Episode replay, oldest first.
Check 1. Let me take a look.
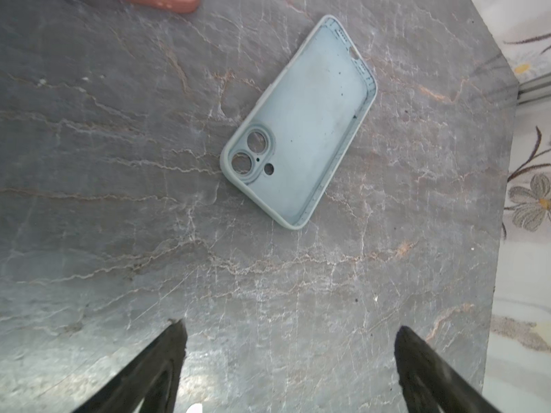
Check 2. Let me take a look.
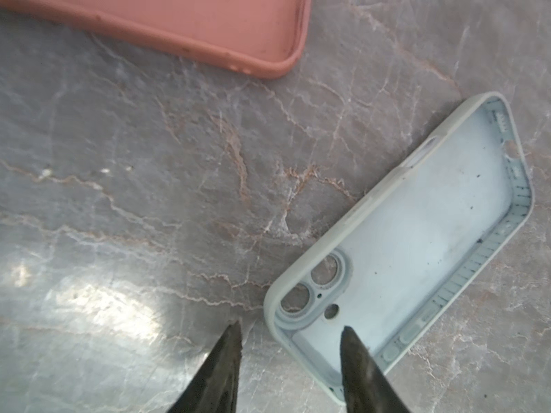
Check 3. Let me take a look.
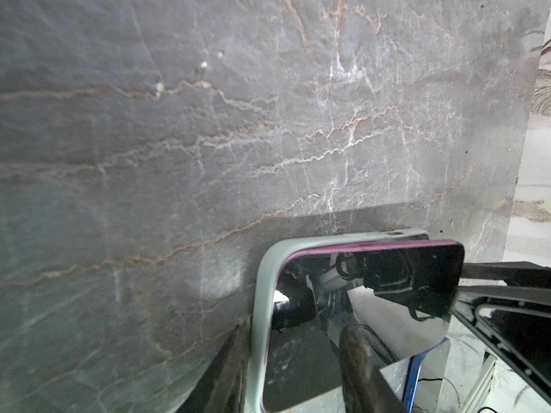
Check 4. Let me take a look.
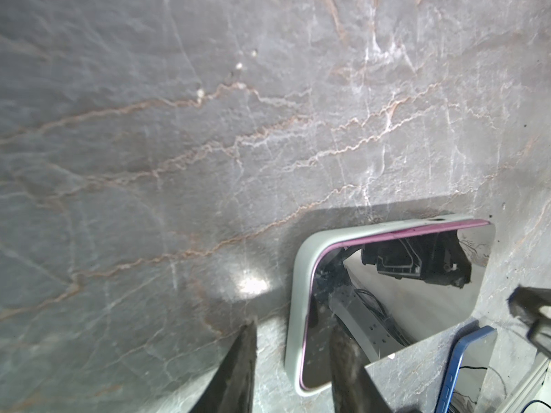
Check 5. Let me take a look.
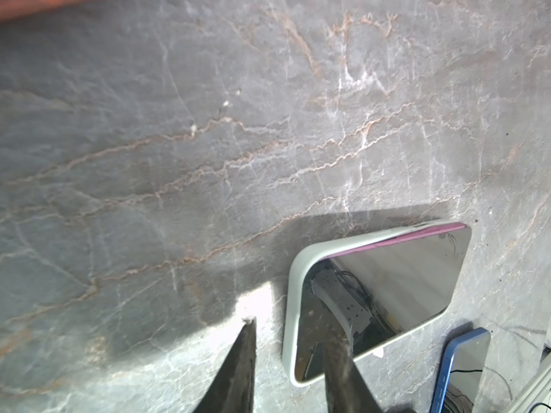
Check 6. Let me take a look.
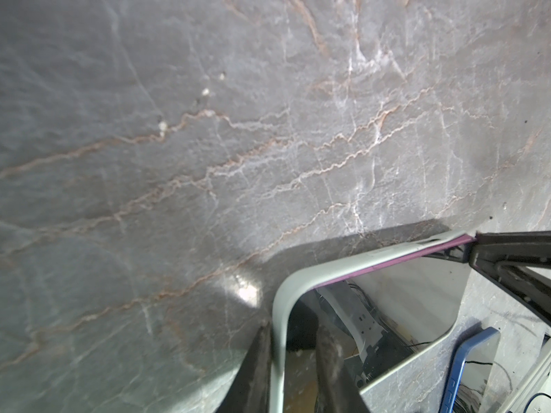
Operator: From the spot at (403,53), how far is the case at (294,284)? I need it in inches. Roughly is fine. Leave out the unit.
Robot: 4
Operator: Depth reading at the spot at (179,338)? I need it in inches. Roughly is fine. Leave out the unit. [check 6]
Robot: 3
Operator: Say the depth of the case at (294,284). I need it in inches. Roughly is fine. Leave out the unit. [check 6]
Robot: 4
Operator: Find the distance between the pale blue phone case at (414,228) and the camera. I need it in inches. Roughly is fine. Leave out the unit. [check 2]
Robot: 4
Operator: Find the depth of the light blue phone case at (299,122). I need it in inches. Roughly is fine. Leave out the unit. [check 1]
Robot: 7
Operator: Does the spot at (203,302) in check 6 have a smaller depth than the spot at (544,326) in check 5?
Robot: yes
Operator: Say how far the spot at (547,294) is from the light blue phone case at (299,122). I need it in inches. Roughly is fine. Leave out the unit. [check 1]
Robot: 20
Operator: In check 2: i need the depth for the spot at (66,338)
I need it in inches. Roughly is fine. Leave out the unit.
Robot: 3
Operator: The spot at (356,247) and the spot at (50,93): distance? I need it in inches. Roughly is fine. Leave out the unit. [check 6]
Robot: 5
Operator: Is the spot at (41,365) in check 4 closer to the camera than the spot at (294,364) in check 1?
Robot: yes
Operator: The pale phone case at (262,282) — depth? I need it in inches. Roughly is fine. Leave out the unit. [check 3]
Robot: 4
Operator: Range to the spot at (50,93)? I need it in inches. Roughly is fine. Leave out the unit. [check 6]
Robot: 2
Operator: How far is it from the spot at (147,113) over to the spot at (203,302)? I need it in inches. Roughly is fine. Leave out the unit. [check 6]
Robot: 2
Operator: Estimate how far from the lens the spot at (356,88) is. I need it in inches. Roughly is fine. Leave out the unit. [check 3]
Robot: 5
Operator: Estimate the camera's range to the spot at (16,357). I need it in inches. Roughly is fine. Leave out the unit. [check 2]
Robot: 3
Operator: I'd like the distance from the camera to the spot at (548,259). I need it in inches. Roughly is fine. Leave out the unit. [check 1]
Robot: 14
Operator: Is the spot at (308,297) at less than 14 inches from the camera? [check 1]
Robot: yes
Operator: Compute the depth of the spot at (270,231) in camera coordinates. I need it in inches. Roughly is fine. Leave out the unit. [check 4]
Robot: 4
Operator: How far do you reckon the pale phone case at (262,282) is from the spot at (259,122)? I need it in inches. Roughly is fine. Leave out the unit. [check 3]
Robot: 2
